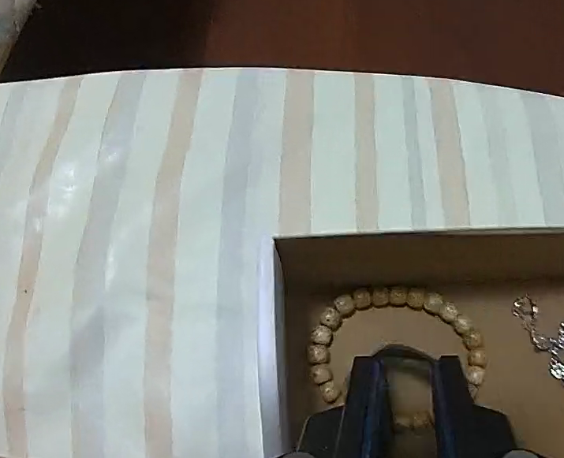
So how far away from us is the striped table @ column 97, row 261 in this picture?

23.7 centimetres

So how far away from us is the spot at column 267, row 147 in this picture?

25.7 centimetres

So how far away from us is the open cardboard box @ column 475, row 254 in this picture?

18.0 centimetres

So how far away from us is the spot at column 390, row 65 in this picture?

84.2 centimetres

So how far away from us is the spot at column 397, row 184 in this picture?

24.7 centimetres

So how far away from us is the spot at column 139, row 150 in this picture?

25.9 centimetres

